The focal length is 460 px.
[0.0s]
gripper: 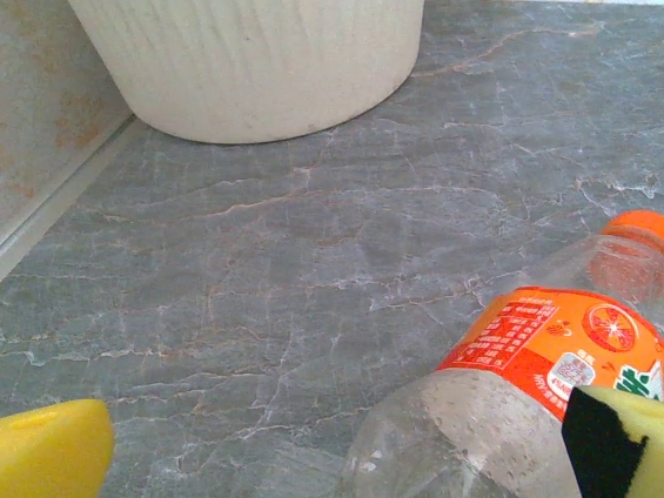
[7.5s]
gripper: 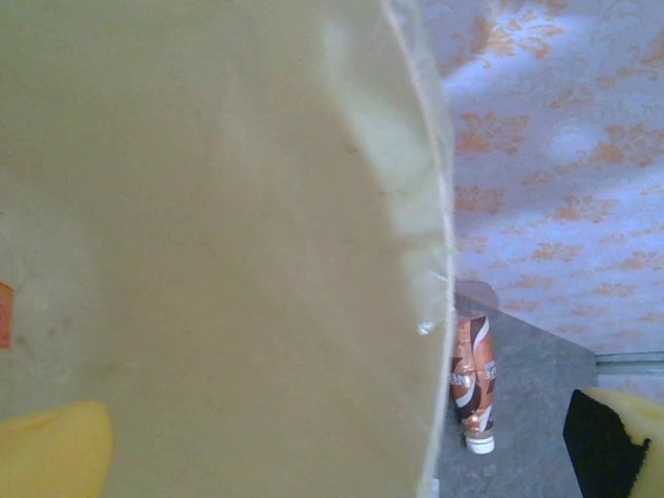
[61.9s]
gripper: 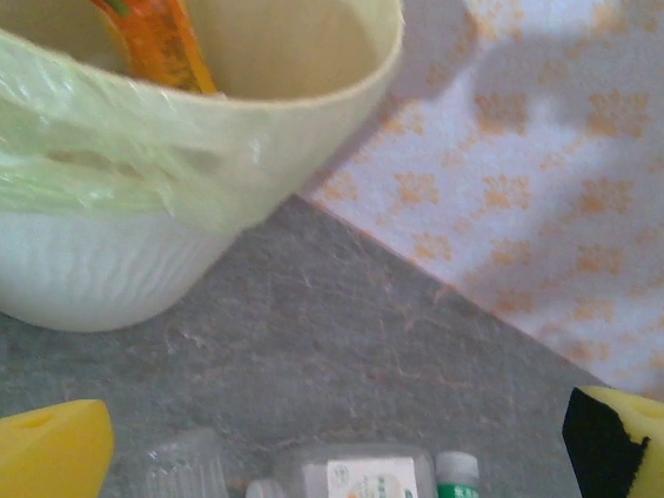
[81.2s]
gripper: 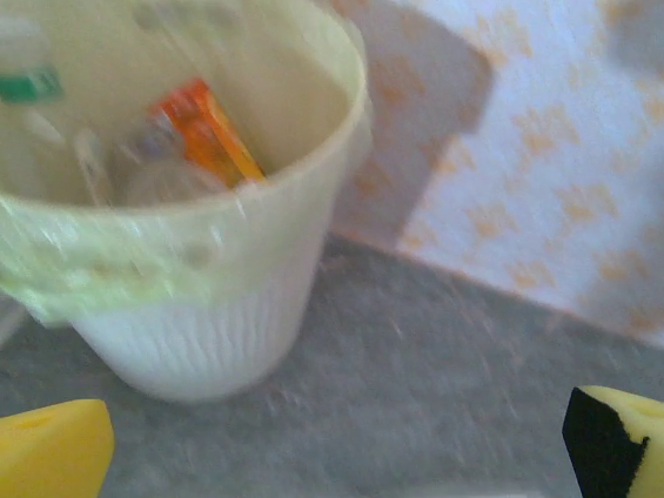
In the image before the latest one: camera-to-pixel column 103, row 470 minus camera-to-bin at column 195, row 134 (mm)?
Looks like -64 mm.

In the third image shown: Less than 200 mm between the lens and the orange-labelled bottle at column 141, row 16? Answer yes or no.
No.

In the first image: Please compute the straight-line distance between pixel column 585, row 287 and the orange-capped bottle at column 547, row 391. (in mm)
Estimated: 41 mm.

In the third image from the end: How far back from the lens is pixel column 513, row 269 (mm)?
Somewhere near 543 mm.

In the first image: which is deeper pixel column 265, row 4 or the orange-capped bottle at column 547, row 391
I think pixel column 265, row 4.

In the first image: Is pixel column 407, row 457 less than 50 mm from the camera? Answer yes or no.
No.

